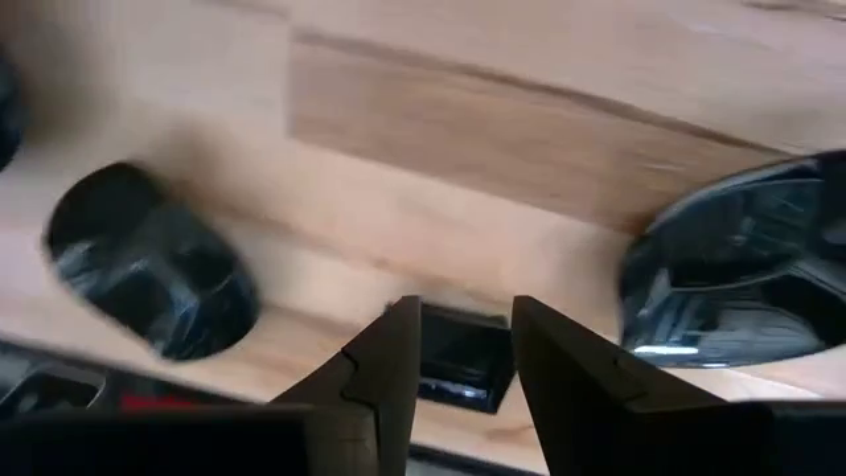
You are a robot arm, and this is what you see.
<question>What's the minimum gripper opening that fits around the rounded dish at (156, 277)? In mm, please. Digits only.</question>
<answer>85</answer>
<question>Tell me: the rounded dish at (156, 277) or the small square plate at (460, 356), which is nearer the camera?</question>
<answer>rounded dish</answer>
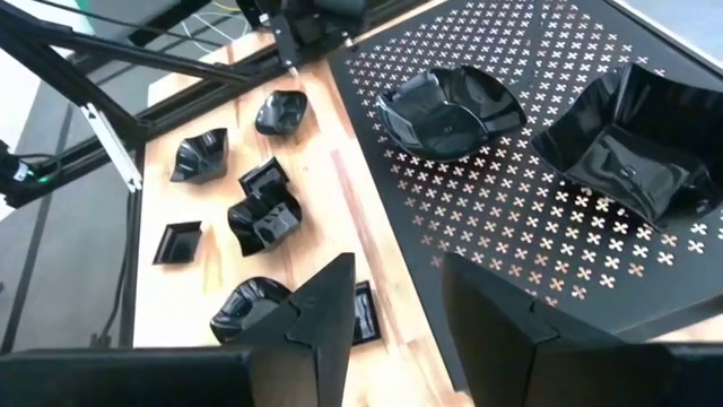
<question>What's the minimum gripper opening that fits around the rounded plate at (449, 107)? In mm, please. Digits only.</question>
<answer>84</answer>
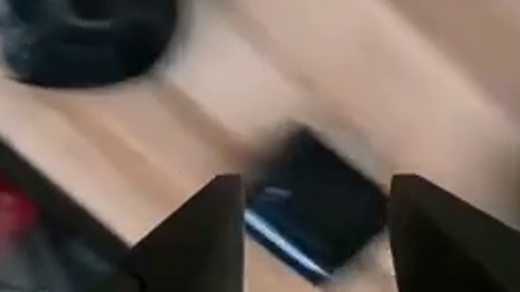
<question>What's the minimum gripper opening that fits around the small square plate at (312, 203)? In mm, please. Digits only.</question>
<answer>57</answer>
